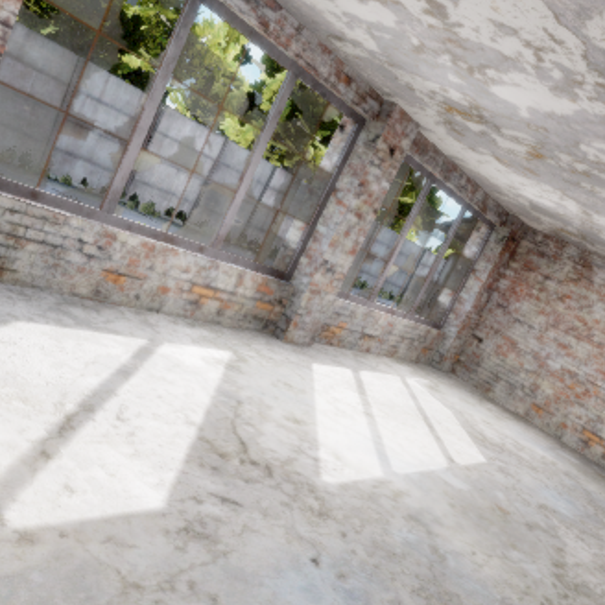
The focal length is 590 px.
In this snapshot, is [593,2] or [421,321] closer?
[593,2]

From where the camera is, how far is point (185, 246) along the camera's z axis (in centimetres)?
632

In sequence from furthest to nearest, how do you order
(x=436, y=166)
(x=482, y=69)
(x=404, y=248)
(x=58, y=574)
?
(x=404, y=248), (x=436, y=166), (x=482, y=69), (x=58, y=574)

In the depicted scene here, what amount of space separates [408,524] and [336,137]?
16.6ft

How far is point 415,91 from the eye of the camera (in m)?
6.12

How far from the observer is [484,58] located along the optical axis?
4317mm

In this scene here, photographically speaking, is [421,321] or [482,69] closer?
[482,69]

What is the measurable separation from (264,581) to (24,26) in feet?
63.6

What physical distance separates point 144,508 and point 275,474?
44.1 inches

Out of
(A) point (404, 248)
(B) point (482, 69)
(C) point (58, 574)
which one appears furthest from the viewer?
(A) point (404, 248)

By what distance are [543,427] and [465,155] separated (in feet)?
17.1

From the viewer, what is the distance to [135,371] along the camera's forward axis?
4.57 meters

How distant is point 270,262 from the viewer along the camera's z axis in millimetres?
25460

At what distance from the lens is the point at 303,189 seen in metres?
27.8

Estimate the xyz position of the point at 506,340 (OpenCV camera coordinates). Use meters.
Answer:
(3.90, 0.74, 10.79)

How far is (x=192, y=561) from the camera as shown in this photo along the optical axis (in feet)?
8.90

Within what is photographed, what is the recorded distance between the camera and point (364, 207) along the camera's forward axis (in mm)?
7457

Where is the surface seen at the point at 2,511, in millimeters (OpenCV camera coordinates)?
(-1213, 872, 2548)

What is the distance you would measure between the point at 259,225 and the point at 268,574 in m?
24.6

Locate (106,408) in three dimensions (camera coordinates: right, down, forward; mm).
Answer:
(-1191, 674, 3804)

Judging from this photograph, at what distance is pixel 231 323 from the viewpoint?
23.2 feet

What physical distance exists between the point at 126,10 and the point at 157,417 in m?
26.9

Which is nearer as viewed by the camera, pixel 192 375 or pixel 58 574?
pixel 58 574
